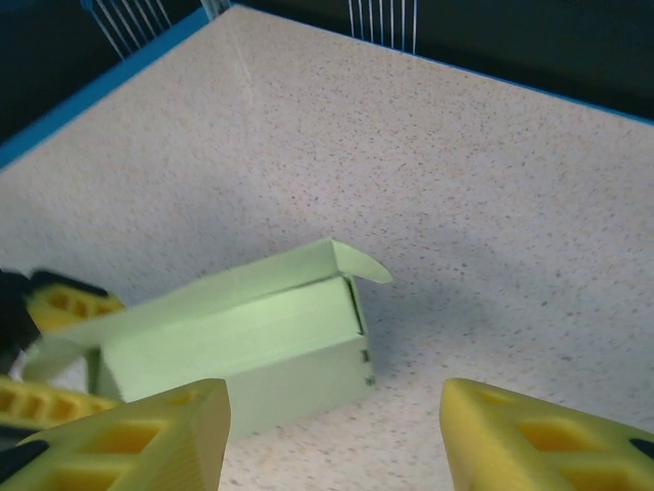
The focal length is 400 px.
Let me know the depth of the surface at (434, 148). Reply in plain English. In camera coordinates, the surface at (434, 148) has a depth of 0.450 m.
Let me know the depth of the box seen at (245, 343). Reply in plain English. In camera coordinates, the box seen at (245, 343) has a depth of 0.211 m.
Let me know the depth of the surface at (447, 367). Reply in plain English. In camera coordinates, the surface at (447, 367) has a depth of 0.320 m.
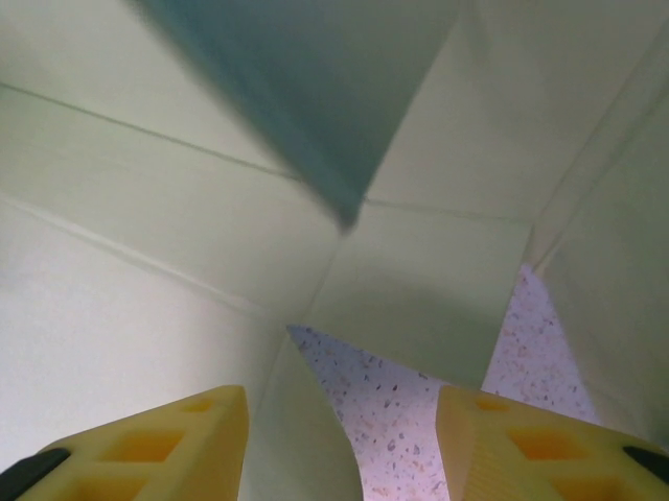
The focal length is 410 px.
Let me know the depth of the surface at (404, 388). Reply in plain English. In camera coordinates, the surface at (404, 388) has a depth of 0.165 m.
Let me know the depth of the surface at (192, 442). Reply in plain English. In camera coordinates, the surface at (192, 442) has a depth of 0.067 m.
Let me know the depth of the surface at (393, 390). Reply in plain English. In camera coordinates, the surface at (393, 390) has a depth of 0.166 m.
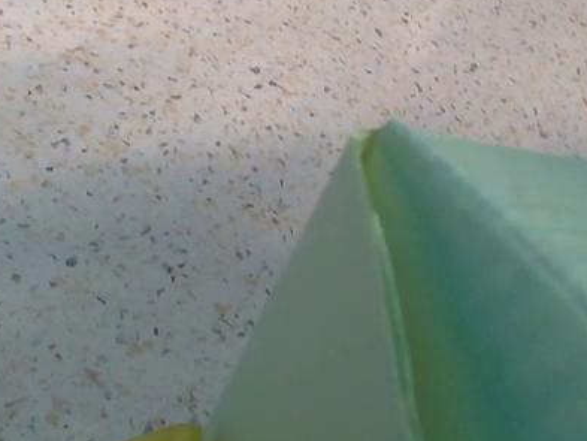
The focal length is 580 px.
Let me know the depth of the paper box seen at (347, 377). Reply in plain English. In camera coordinates, the paper box seen at (347, 377) has a depth of 0.067 m.
Let me know the depth of the surface at (91, 413). Reply in plain English. In camera coordinates, the surface at (91, 413) has a depth of 0.139 m.
Let me know the depth of the surface at (87, 56). Reply in plain English. In camera coordinates, the surface at (87, 56) has a depth of 0.207 m.
